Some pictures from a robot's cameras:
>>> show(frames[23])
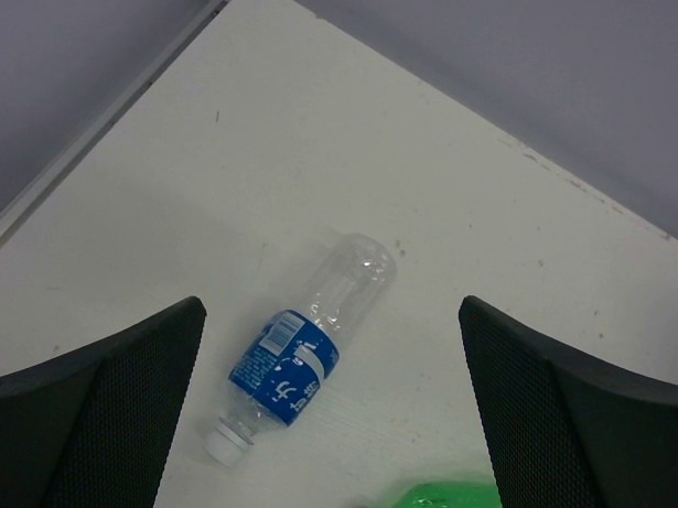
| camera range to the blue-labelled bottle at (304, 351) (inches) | 12.6 |
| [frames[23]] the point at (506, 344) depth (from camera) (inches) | 4.2 |
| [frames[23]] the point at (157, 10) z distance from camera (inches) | 18.5 |
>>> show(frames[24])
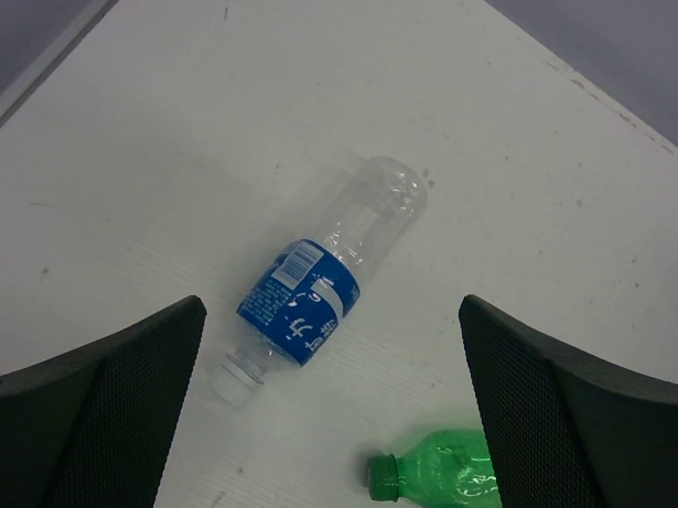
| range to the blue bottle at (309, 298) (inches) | 11.0 |
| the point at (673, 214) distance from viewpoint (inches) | 19.4 |
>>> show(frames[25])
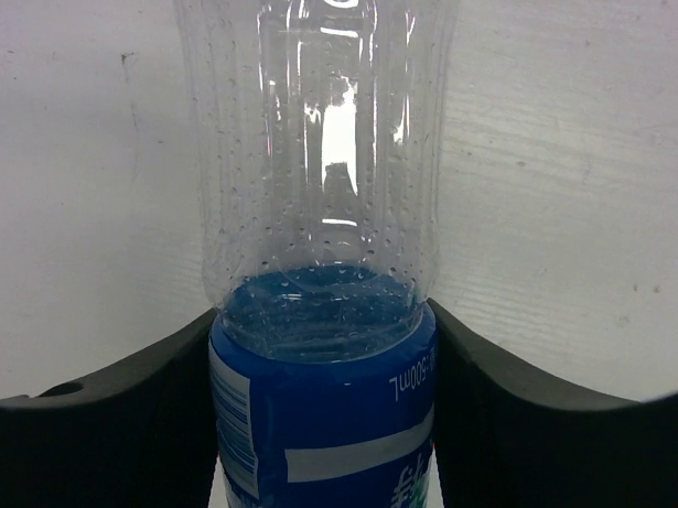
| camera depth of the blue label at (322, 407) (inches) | 3.5 |
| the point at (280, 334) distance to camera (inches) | 3.9 |
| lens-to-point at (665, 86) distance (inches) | 5.5 |
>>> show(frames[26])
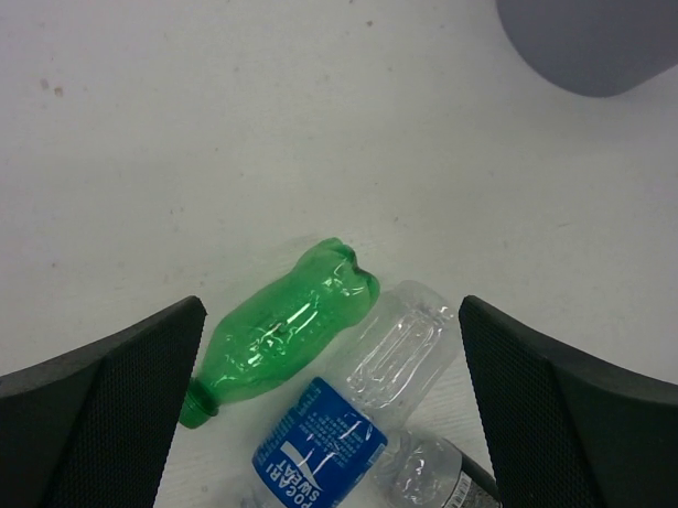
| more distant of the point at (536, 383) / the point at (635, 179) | point at (635, 179) |
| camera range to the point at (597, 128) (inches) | 16.2 |
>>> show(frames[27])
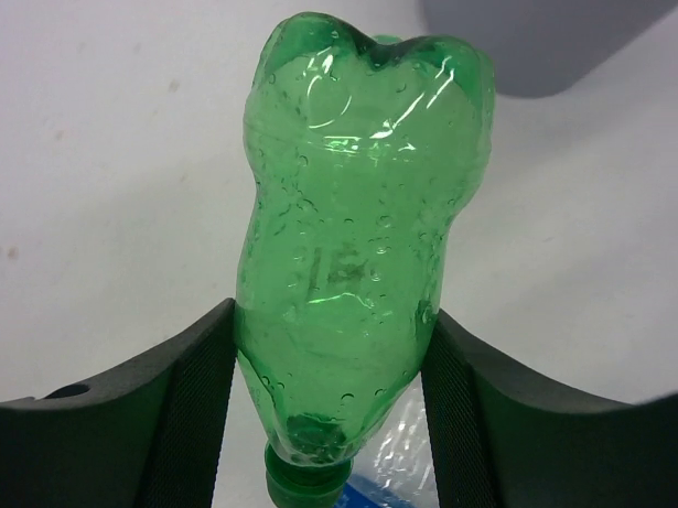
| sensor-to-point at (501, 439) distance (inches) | 2.7 |
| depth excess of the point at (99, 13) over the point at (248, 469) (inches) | 3.0 |
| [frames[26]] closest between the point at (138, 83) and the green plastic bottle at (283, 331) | green plastic bottle at (283, 331) |
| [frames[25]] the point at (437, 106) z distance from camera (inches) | 5.6 |
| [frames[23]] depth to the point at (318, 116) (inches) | 19.0 |
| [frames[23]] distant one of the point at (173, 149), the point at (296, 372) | point at (173, 149) |
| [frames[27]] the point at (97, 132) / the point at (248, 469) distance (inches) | 11.8 |
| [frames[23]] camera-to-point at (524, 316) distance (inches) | 18.3 |
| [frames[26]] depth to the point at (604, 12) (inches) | 12.8 |
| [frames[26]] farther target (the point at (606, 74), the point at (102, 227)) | point at (606, 74) |
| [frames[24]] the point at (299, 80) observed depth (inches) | 15.2 |
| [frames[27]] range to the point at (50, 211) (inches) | 13.6 |
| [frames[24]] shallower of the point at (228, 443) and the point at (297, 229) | point at (228, 443) |
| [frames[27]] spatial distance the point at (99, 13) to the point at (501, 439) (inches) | 18.8 |
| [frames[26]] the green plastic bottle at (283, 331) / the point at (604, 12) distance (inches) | 13.5 |
